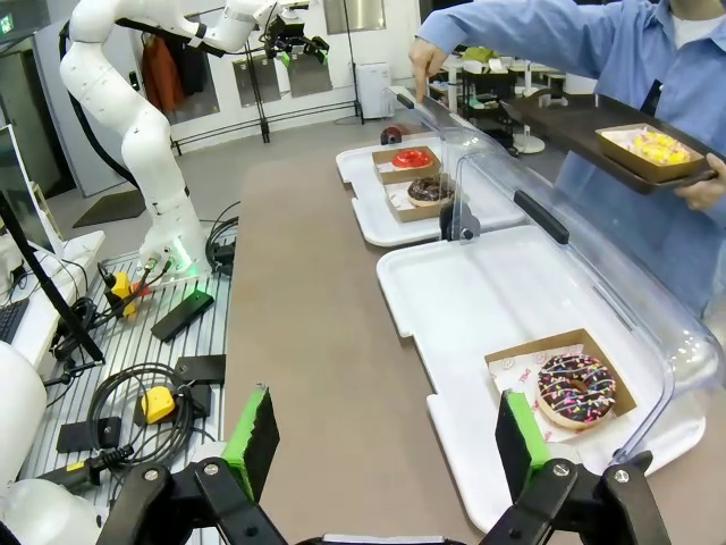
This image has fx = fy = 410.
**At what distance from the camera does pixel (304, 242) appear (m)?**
Approx. 0.756 m

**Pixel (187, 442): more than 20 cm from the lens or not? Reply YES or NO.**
YES

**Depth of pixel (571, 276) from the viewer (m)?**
Approx. 0.584 m

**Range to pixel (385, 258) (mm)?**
Approx. 636 mm

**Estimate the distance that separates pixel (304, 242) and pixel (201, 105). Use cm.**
Approx. 406.6 cm

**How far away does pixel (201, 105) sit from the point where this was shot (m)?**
Approx. 3.966 m

